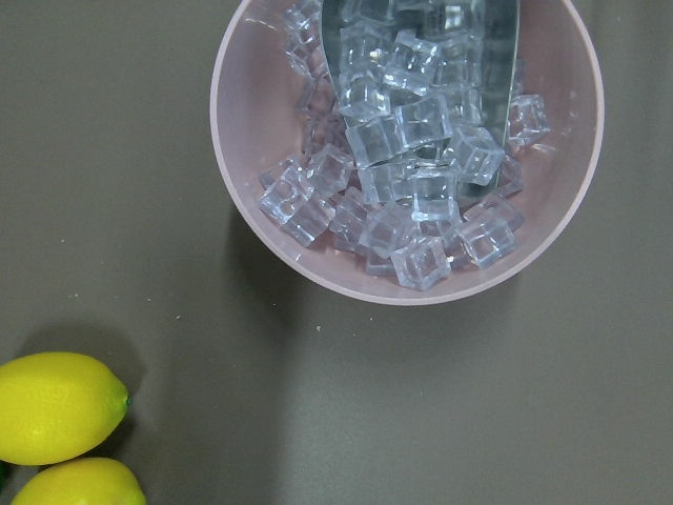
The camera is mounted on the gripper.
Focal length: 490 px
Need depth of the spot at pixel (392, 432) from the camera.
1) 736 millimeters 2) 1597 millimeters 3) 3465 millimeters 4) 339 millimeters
4)
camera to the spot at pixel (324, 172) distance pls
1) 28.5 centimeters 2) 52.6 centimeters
1)
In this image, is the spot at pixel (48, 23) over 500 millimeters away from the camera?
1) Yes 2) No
2)
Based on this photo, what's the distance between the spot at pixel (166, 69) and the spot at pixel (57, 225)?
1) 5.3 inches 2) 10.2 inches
1)
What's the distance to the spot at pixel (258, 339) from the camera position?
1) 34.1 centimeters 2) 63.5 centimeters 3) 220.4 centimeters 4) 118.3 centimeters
1)
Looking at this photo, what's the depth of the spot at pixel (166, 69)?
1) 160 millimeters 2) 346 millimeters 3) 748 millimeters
2)
